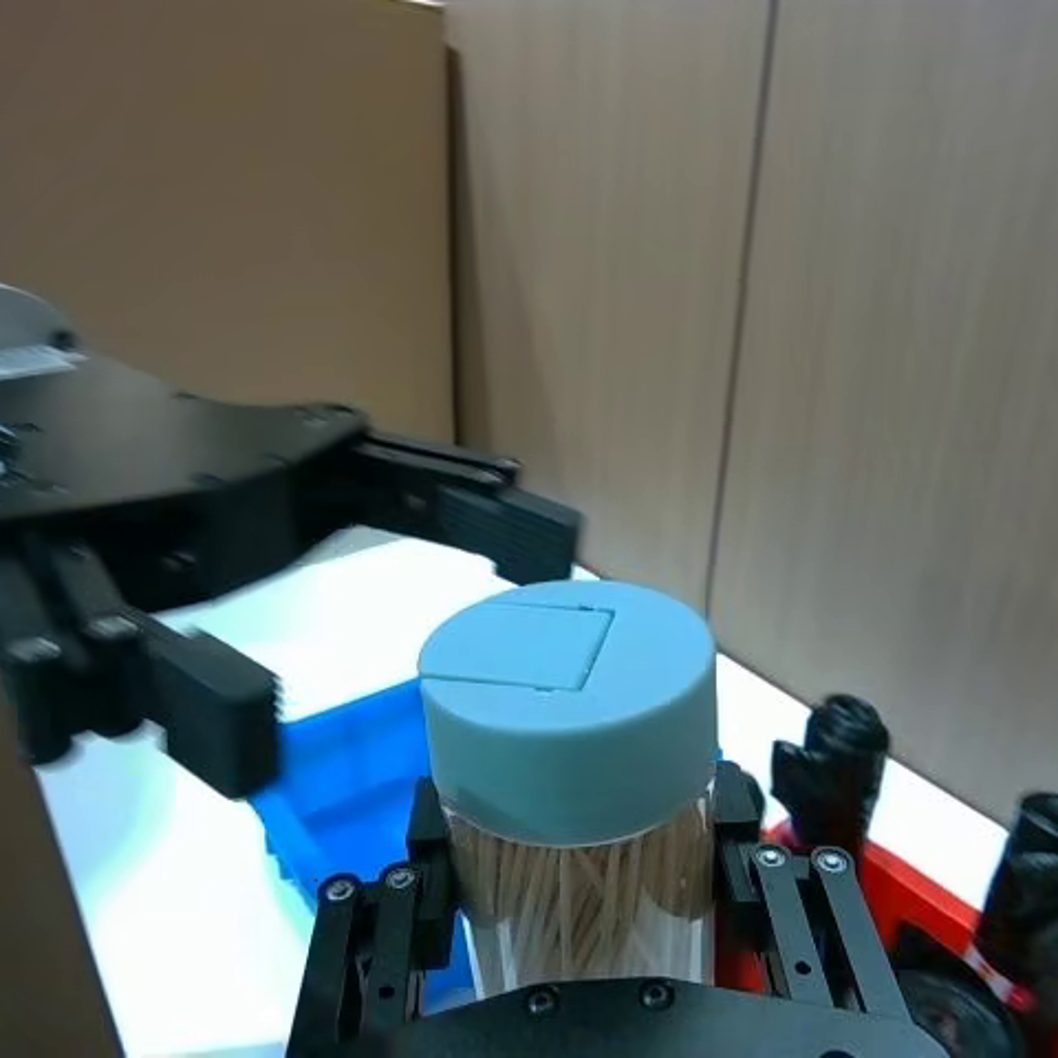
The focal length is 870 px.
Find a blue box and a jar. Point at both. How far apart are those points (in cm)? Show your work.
Blue box: at (336, 810), depth ≈ 54.4 cm
Jar: at (571, 688), depth ≈ 12.3 cm
Gap in the image plane ≈ 20.9 cm
Depth gap = 54.4 - 12.3 = 42.1 cm
Distance = √(gap in the image plane² + depth gap²) = √(20.9² + 42.1²) = 47.0 cm
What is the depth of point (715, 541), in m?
0.70
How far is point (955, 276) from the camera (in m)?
0.50
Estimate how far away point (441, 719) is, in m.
0.12
